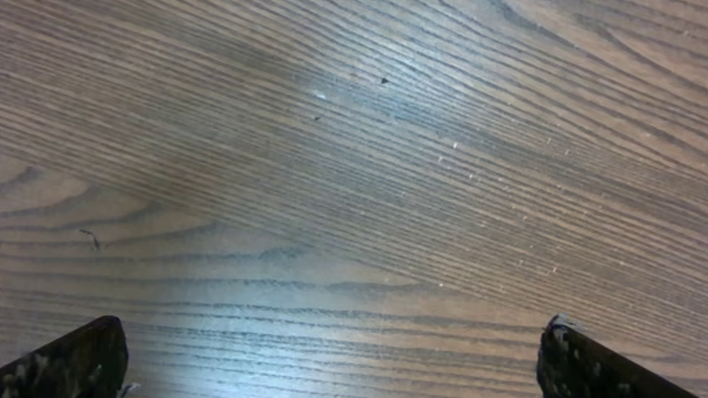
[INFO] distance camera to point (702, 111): 24.6 centimeters.
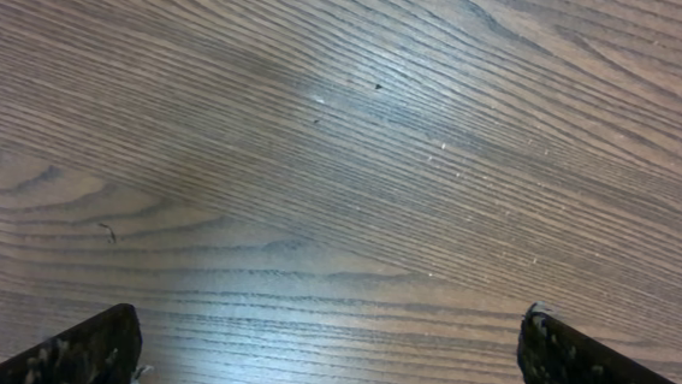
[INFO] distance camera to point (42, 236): 21.6 centimeters.
